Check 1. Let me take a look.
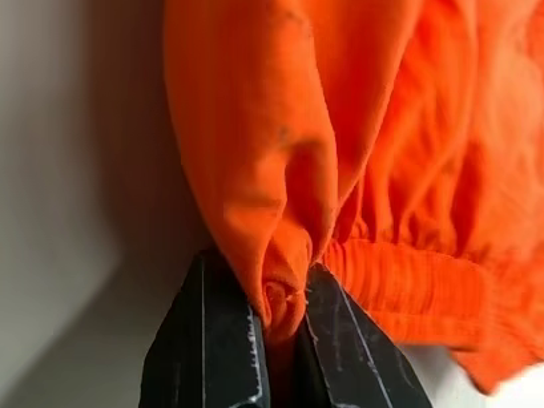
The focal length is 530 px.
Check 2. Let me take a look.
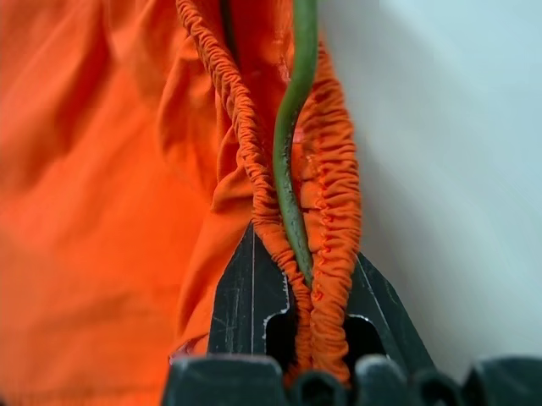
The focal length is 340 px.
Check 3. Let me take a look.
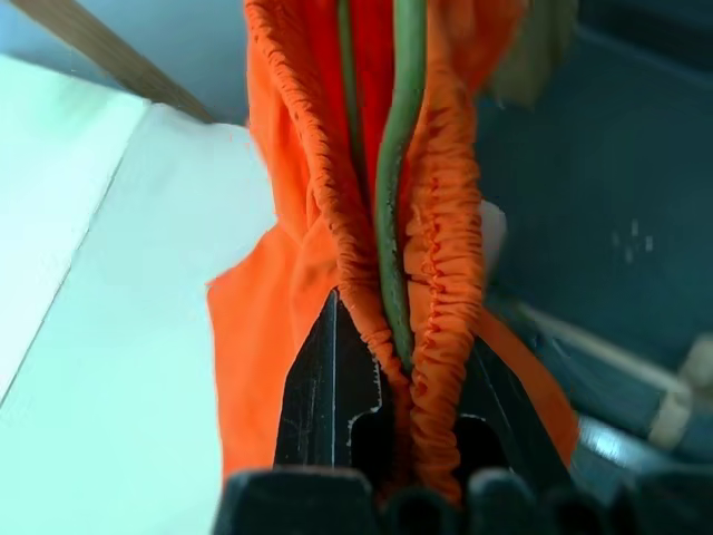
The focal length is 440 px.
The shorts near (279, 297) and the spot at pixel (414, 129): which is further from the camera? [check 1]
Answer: spot at pixel (414, 129)
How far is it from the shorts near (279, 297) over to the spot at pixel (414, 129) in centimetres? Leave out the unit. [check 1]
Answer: 6.0
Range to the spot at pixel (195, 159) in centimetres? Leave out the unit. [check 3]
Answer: 43.6
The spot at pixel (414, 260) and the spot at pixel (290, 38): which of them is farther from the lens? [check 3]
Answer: spot at pixel (290, 38)
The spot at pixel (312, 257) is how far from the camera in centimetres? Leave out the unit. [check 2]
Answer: 6.6
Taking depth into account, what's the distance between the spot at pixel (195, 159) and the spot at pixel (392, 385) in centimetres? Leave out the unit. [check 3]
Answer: 42.2
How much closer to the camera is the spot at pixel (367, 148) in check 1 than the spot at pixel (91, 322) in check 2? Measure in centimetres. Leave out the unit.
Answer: 6.0
